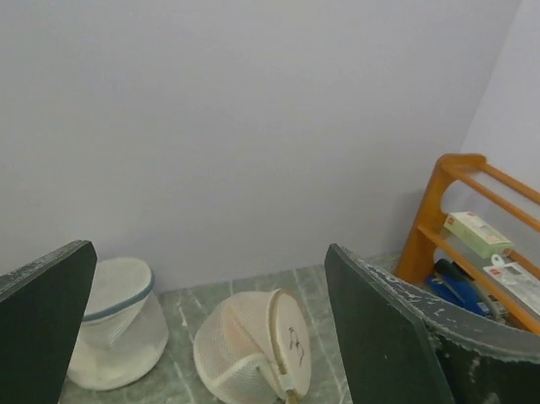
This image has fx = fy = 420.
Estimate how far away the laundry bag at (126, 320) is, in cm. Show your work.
Physical span: about 19.2 cm
Endpoints: (108, 388), (143, 262)
Span in the image = sqrt((143 - 108)^2 + (388 - 262)^2) = 131 px
Depth = focal length * physical span / span in the image = 420 * 19.2 / 131 = 61.6 cm
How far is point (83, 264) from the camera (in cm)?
14.1
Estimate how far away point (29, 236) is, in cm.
68.1
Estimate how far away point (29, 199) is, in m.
0.653
